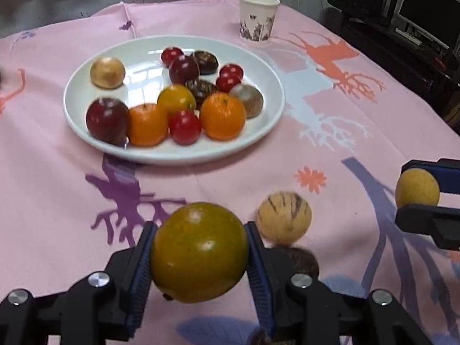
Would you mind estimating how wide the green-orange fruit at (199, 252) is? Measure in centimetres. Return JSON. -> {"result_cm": 3.5}
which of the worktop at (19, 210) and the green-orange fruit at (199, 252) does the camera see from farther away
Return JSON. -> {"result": "worktop"}
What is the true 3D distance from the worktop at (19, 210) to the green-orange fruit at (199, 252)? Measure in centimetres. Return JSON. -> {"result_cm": 20.4}
